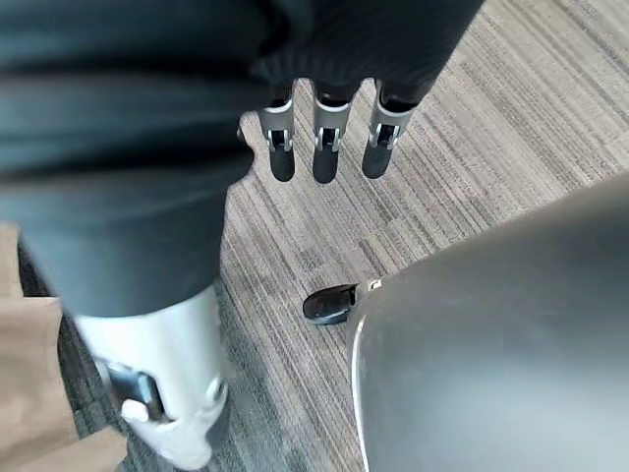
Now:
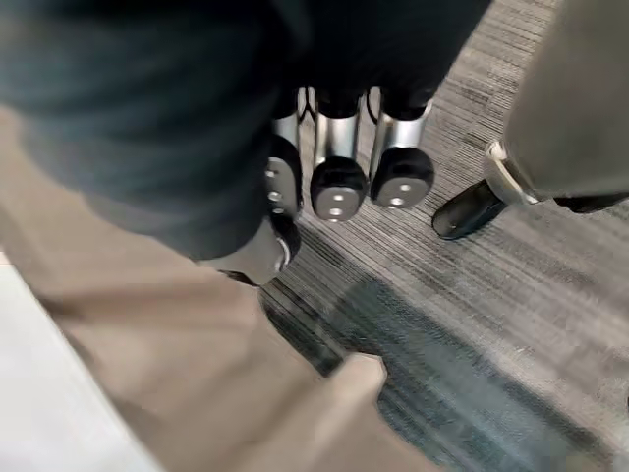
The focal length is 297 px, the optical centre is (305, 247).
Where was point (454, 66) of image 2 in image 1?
[404, 192]
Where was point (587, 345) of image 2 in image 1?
out of view
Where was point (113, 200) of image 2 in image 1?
moved
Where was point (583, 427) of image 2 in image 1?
out of view
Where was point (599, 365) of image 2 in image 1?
out of view
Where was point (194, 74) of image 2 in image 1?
on the gripper
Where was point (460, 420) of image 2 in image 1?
out of view
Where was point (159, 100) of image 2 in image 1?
on the gripper
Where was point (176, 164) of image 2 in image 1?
on the gripper
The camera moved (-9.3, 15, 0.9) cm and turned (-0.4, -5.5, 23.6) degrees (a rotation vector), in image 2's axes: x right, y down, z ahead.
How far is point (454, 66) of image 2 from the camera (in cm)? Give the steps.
In image 1: (404, 192)
Lens distortion: small
With the camera's turn undone = (404, 192) rotated by (0.4, 5.5, -23.6) degrees = (404, 146)
Disparity in y = 146 - 66 = 80 px
Pixels from centre = 146 - 247 = -101 px
Depth = (focal length · move down - pixels from centre · move ahead) / disparity = (297 · 15 - (-101) · 0.9) / 80 = (4455 - (-90.9)) / 80 = 4545.9 / 80 = 56.8 cm
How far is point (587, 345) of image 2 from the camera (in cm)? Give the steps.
In image 1: out of view, so can't triangulate
Depth ≈ 47.0 cm
